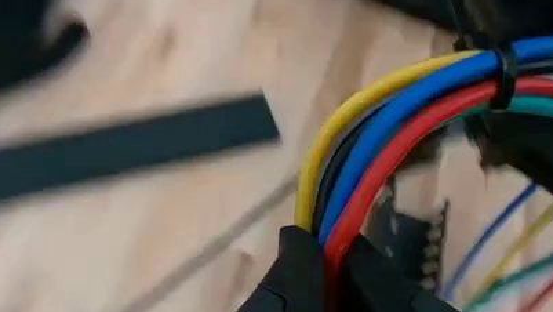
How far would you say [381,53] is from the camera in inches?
19.06

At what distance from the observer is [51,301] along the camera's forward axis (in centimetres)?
30.9

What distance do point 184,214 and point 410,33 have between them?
1.074 ft

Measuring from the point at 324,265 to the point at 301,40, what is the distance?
0.411m

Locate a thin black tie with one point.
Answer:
[504, 75]

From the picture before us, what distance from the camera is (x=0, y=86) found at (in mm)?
368

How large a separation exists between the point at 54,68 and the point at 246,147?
17.9cm

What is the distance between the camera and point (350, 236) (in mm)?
91

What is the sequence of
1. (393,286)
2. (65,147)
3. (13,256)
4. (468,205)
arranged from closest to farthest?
(393,286), (13,256), (65,147), (468,205)

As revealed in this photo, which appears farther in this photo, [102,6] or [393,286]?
[102,6]

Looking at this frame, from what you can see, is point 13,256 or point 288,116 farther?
point 288,116

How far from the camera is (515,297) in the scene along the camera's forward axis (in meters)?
0.371

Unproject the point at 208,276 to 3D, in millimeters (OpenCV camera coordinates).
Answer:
(-51, 92, 336)

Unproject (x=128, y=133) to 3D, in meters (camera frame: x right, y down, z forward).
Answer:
(-0.122, -0.019, 0.375)

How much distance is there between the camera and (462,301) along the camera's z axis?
1.185ft

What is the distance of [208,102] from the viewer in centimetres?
40.6

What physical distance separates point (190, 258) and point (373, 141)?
27.2cm

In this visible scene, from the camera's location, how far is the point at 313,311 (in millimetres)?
66
